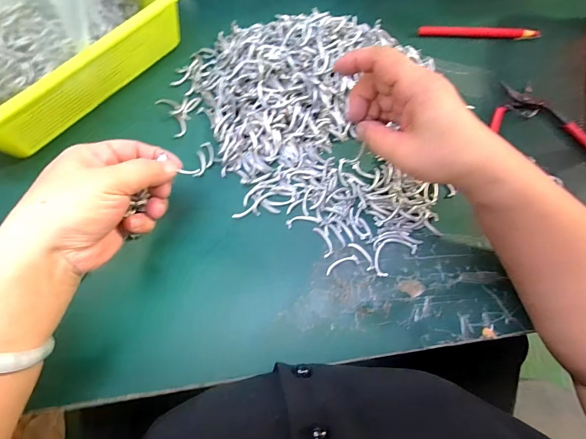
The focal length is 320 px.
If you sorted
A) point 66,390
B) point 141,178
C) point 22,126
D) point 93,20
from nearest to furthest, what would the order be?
point 141,178 < point 66,390 < point 22,126 < point 93,20

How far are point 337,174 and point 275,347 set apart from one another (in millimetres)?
167

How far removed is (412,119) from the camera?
22.2 cm

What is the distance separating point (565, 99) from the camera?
0.339 meters

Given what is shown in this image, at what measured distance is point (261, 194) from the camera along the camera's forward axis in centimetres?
30.9

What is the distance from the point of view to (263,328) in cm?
26.6

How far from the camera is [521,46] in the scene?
0.376 meters

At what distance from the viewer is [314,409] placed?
0.592 feet

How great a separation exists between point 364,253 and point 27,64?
0.394 meters

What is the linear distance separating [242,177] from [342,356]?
18.3 centimetres

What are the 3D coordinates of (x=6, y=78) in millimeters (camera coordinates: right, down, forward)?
(-297, -146, 335)

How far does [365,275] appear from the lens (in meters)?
0.282

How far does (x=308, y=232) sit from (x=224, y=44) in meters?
0.243

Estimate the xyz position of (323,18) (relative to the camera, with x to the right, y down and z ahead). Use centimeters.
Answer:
(3.0, -20.0, 32.2)

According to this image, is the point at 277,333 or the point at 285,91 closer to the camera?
the point at 277,333

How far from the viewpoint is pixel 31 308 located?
188 millimetres

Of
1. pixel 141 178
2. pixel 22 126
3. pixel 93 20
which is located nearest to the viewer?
pixel 141 178

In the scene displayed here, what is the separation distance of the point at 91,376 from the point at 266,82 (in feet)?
0.978

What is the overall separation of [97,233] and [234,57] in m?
0.246

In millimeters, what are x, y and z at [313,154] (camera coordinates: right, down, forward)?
(21, -65, 325)

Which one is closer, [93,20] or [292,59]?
[292,59]

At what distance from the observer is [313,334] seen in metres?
0.263
